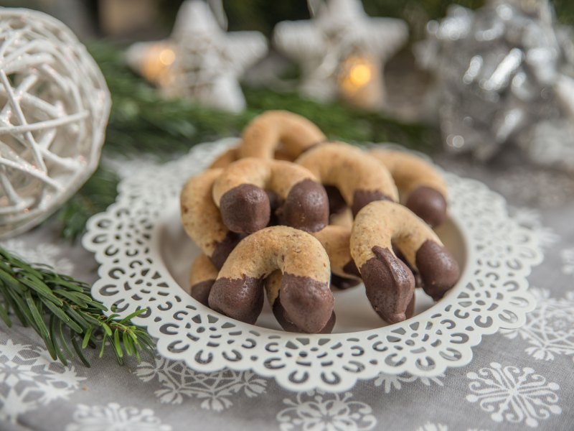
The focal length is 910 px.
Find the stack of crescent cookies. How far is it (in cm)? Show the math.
Pixel: (313, 227)
Endpoints: (182, 218), (436, 235)
Size in the image = √((436 - 182)² + (235 - 218)²) = 255 px
Actual size ≈ 12.4 cm
Depth = focal length × actual size / size in the image = 910 × 12.4 / 255 = 44.3 cm
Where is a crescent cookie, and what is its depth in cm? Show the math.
Pixel: (293, 282)
Endpoints: (217, 275), (328, 281)
Size in the image = √((328 - 217)² + (281 - 275)²) = 111 px
Actual size ≈ 5.0 cm
Depth = focal length × actual size / size in the image = 910 × 5.0 / 111 = 41.0 cm
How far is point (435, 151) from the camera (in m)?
0.651
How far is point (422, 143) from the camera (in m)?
0.650
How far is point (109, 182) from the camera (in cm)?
55.6
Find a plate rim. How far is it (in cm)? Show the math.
Pixel: (311, 339)
Endpoints: (100, 278), (523, 321)
Size in the image = √((523 - 100)² + (321 - 278)²) = 425 px
Actual size ≈ 19.2 cm
Depth = focal length × actual size / size in the image = 910 × 19.2 / 425 = 41.1 cm
